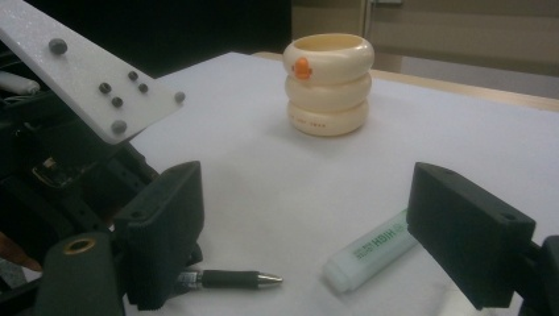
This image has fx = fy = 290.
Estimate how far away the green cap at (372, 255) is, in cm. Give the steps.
True span ≈ 2.4 cm
Endpoints: (360, 237), (381, 268)
Apparent span = sqrt((381 - 360)^2 + (268 - 237)^2) = 37 px
Depth = focal length * true span / apparent span = 290 * 2.4 / 37 = 18.8 cm
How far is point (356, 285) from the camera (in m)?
0.180
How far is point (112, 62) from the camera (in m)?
0.137
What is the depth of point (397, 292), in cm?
18.2
